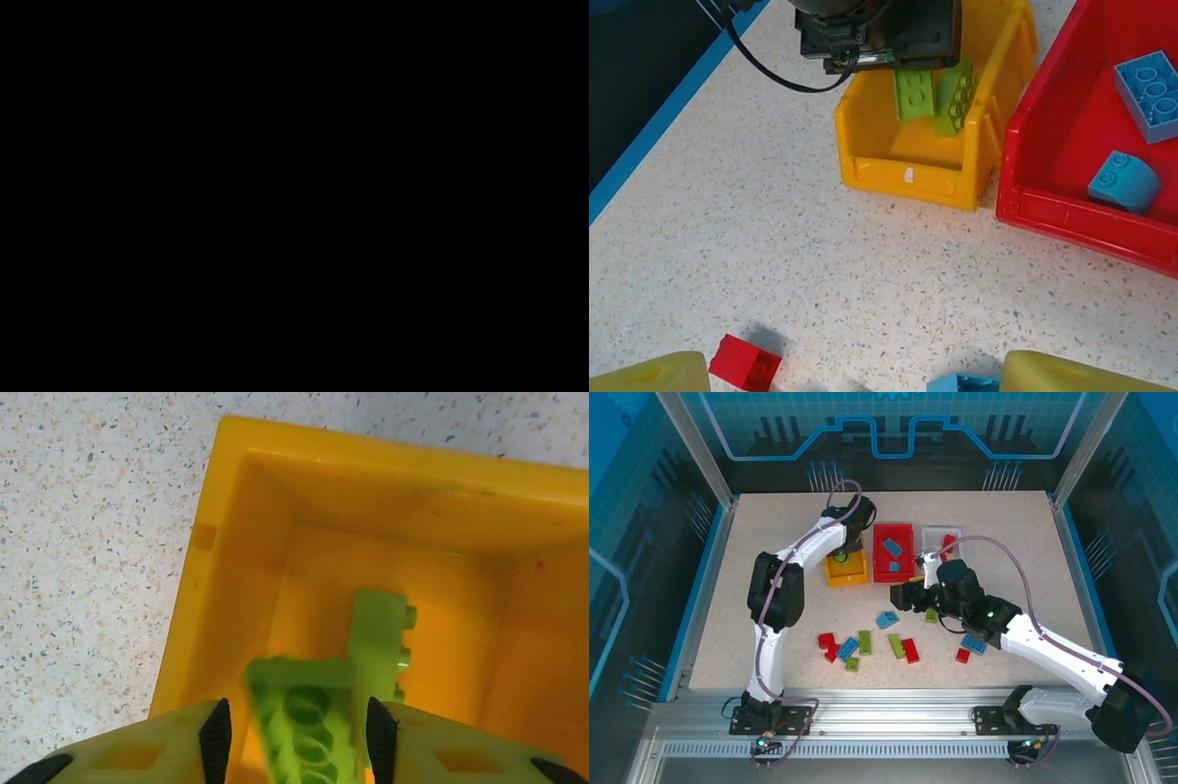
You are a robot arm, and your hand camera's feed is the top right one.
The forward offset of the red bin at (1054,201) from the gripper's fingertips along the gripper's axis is 0.185 m.
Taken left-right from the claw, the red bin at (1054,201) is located 0.126 m right.
